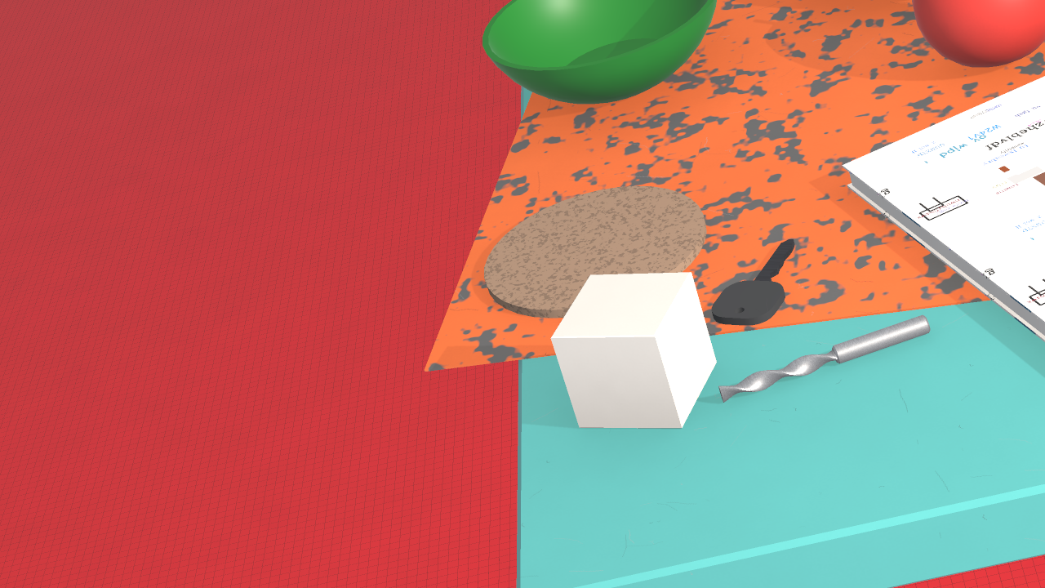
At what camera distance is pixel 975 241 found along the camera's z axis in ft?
3.033

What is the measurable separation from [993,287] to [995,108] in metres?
0.131

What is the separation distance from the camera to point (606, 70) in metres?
1.095

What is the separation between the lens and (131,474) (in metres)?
2.272

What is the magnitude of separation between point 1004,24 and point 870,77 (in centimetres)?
7.8

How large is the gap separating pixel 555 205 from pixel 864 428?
239 mm

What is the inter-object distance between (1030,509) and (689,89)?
14.58 inches

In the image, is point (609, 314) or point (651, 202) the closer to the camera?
point (609, 314)

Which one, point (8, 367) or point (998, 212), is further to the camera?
point (8, 367)

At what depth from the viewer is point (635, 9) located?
1184 mm

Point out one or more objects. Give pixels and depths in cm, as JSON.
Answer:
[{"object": "bowl", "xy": [594, 40], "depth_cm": 118.5}, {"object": "block", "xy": [634, 350], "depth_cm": 87.9}]

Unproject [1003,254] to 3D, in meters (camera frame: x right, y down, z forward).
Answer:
(0.182, -0.015, 0.911)

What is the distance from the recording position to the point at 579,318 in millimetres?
896

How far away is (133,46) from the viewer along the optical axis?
3.192 meters

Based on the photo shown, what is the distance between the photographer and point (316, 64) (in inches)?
117.10

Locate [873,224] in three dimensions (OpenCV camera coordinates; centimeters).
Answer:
(14.2, -2.8, 97.7)

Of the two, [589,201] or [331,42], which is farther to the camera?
[331,42]

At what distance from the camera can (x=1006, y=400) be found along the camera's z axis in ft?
2.794
